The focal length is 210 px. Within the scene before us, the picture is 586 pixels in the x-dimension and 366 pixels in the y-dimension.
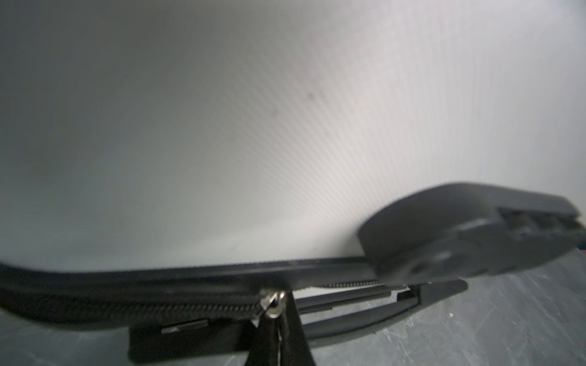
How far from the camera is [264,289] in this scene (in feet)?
0.272

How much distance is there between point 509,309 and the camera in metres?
0.261

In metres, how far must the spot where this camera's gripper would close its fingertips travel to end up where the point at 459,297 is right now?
0.272

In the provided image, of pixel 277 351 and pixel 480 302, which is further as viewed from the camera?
pixel 480 302

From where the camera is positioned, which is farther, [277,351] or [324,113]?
[277,351]

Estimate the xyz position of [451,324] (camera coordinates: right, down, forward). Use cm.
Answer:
(18.1, 14.1, 22.1)

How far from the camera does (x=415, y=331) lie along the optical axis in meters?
0.203

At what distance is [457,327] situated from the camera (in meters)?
0.221

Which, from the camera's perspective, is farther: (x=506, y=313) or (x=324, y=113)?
(x=506, y=313)

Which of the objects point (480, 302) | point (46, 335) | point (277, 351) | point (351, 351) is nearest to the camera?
point (277, 351)

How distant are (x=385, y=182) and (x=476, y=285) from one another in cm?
33.4

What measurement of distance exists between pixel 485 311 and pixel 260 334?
322mm

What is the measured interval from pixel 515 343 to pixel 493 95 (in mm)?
345

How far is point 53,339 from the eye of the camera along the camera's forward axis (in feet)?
0.410

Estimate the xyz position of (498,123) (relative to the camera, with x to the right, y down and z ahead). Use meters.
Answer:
(0.051, -0.014, 0.049)

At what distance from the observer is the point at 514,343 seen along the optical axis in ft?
0.765

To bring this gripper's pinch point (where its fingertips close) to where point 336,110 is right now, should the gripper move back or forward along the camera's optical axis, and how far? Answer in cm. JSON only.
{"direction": "back", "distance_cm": 5.1}

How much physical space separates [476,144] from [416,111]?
22mm

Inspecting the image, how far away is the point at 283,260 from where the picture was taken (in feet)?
0.263

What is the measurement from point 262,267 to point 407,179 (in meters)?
0.056

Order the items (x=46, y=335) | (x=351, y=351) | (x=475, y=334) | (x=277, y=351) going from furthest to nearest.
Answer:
(x=475, y=334) → (x=351, y=351) → (x=46, y=335) → (x=277, y=351)

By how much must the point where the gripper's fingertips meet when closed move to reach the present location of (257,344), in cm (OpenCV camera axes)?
(-0.8, -0.3, -2.9)

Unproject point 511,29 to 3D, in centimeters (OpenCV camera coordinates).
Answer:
(4.3, -2.7, 3.8)

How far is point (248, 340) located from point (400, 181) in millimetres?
94

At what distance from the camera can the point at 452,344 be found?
20.7cm

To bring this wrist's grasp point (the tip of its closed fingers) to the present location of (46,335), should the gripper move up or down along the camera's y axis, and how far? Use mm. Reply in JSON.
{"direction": "down", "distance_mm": 35}

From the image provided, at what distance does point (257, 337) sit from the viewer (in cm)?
6.8
